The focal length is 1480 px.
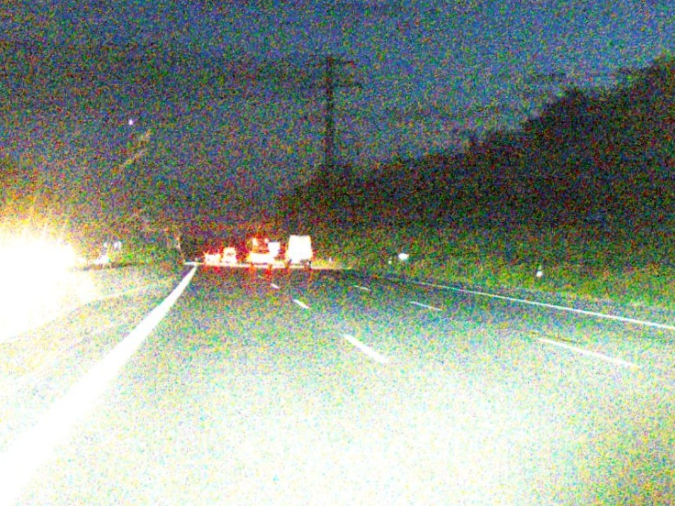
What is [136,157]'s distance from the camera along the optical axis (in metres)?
72.2

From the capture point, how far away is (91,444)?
36.9 feet

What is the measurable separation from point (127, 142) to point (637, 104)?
25.1m

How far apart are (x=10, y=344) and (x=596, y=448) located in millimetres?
12770

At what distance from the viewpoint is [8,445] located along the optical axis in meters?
11.1

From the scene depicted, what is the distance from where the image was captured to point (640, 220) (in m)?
64.0

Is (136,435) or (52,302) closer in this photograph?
(136,435)

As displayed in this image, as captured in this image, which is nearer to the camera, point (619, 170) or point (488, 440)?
point (488, 440)

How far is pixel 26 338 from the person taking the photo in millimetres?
23885

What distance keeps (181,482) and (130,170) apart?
64436 mm

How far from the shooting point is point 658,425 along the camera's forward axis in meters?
13.2

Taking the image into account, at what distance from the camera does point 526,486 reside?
9687 mm

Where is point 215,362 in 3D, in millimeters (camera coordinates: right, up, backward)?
(-1585, -1357, -19181)

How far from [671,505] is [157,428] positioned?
4695 mm

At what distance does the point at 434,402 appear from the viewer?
48.3 ft

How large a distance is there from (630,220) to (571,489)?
5557 centimetres

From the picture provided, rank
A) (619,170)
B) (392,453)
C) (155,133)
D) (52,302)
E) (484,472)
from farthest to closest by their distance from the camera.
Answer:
1. (155,133)
2. (619,170)
3. (52,302)
4. (392,453)
5. (484,472)

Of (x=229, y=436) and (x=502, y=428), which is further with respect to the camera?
(x=502, y=428)

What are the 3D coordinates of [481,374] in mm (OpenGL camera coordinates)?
(1760, -1414, -18190)

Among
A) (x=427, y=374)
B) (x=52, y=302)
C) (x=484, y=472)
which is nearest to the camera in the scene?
(x=484, y=472)

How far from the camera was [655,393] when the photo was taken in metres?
16.2

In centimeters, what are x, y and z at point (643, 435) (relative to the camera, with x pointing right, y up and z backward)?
(253, -144, -1242)

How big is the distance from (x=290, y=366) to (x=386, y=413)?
5.33 m
